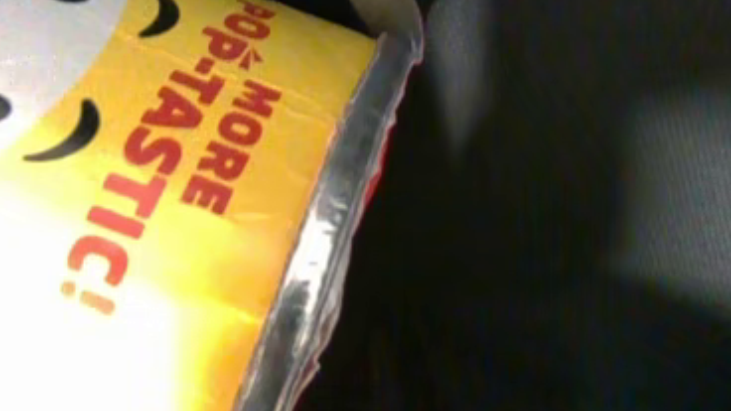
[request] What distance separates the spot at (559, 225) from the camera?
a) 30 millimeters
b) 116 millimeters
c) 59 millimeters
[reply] b
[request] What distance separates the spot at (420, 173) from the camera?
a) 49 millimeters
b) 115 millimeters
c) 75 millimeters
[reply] b
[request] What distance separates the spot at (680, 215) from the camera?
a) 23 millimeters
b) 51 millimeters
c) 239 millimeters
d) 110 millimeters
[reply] d
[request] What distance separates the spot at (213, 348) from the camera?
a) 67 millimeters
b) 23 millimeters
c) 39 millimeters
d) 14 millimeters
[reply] a
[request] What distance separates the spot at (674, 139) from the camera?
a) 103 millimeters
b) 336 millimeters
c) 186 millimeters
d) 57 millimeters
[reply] a
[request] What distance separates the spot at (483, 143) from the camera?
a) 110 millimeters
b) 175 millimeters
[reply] a
